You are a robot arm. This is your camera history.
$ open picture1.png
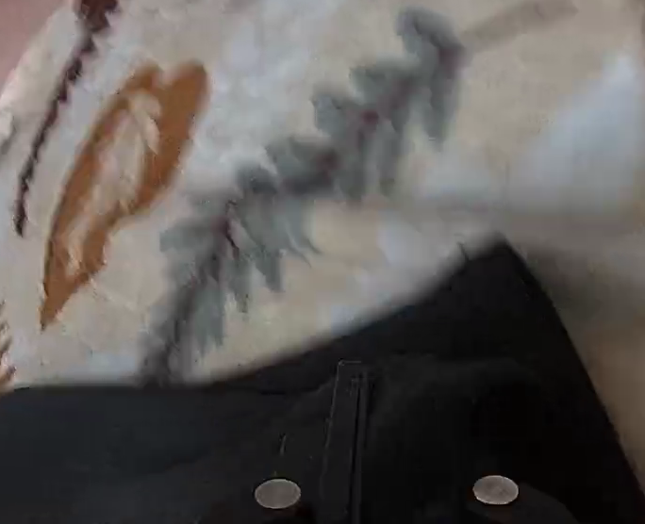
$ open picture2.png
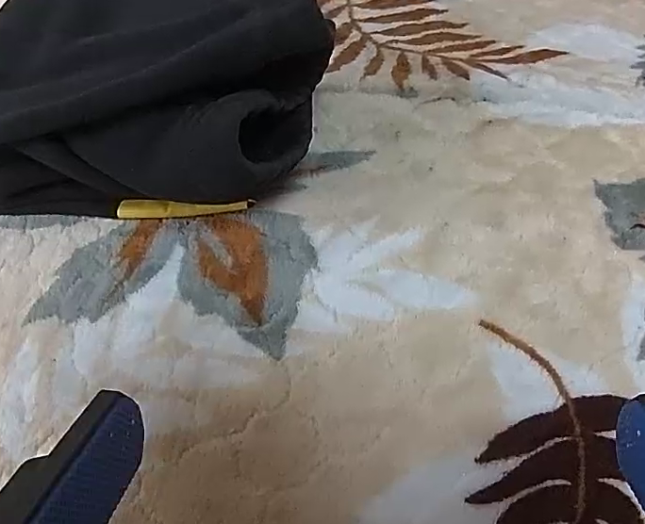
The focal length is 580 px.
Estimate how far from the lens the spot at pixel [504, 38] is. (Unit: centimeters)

29.7 centimetres

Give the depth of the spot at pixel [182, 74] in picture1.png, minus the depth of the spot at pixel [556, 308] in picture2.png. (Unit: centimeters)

8.8 centimetres

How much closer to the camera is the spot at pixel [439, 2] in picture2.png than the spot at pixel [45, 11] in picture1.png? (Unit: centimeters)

9.9 centimetres

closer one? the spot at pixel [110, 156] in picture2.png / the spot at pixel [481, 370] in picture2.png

the spot at pixel [481, 370] in picture2.png

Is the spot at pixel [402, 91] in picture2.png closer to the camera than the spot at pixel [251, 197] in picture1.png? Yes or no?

no

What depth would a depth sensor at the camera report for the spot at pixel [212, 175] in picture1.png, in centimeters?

23.7 centimetres

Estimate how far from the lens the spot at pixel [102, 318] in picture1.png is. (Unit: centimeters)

26.5 centimetres

